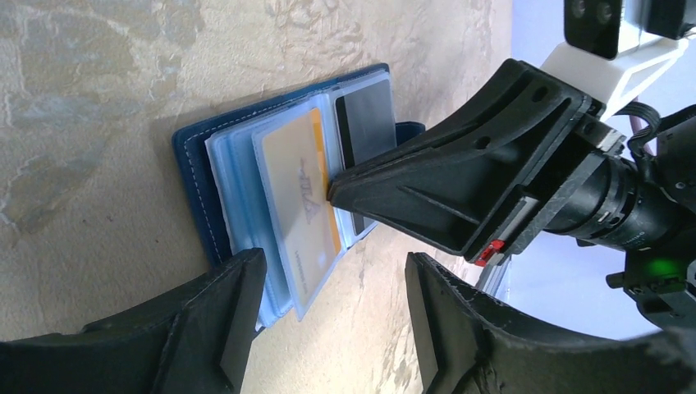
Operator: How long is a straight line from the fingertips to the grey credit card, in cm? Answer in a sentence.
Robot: The grey credit card sits 10.2 cm from the gripper's fingertips.
